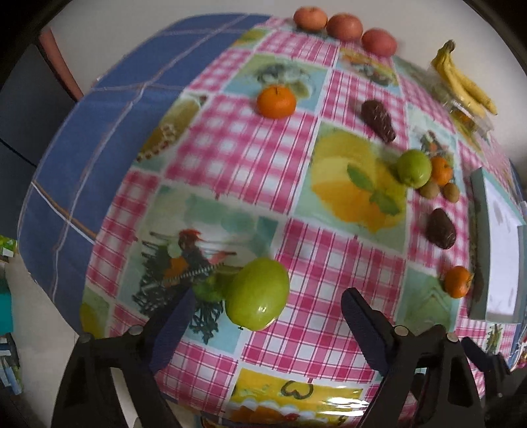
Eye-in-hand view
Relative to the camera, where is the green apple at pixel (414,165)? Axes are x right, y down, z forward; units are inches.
(5.6, -2.5, 5.9)

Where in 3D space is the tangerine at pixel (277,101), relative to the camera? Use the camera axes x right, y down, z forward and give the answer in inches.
(0.4, -4.8, 6.4)

